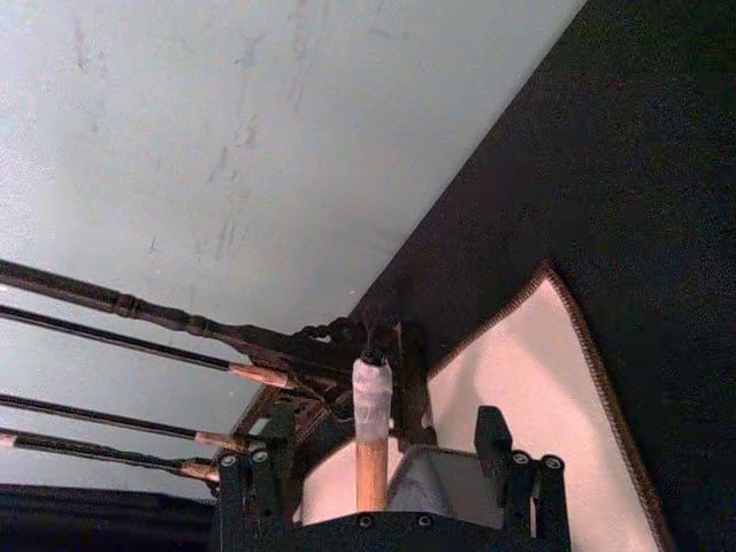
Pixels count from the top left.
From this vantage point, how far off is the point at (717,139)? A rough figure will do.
about 18cm
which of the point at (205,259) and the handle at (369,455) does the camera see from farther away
the point at (205,259)
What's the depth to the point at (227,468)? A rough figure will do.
about 13cm
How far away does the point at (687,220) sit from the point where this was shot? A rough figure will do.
about 18cm
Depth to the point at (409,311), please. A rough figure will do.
about 39cm
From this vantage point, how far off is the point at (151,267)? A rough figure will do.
about 47cm
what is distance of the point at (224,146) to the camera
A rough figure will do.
about 36cm
